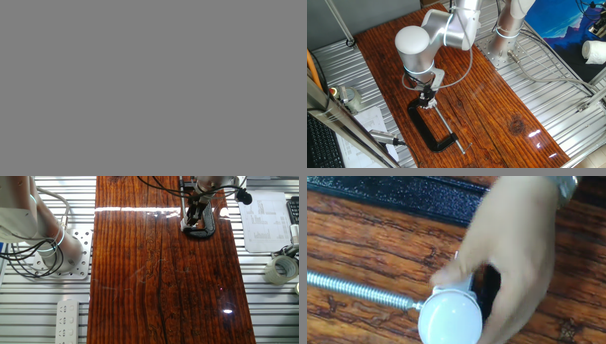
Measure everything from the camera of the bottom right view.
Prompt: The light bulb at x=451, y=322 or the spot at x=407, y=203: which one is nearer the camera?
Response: It's the light bulb at x=451, y=322.

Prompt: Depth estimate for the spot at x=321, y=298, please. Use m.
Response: It's about 0.442 m away.

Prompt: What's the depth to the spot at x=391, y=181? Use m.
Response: 0.429 m from the camera.

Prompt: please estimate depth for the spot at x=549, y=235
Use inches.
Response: 13.2 in.

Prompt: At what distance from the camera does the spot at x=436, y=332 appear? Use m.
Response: Depth: 0.331 m.

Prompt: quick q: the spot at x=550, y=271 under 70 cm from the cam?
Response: yep

